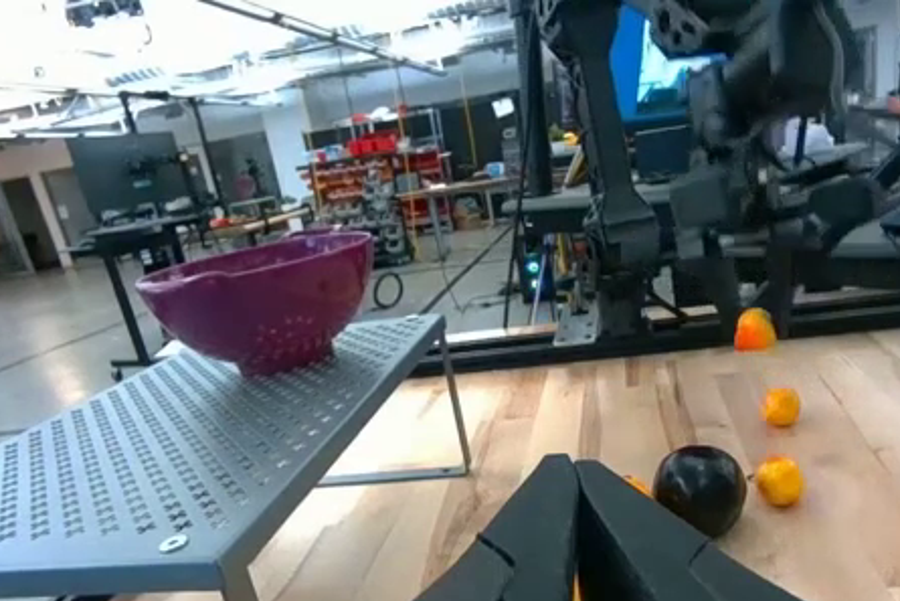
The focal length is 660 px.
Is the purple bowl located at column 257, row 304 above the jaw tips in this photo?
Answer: Yes.
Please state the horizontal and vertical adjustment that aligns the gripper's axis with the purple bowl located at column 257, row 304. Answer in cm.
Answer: Left: 16.3 cm / down: 4.0 cm.
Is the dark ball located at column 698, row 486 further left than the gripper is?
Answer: No.
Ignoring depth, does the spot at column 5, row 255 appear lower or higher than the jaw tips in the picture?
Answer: Higher.
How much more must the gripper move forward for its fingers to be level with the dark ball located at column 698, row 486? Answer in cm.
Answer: 25.8 cm.
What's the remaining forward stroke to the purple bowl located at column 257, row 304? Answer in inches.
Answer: 11.0 in.
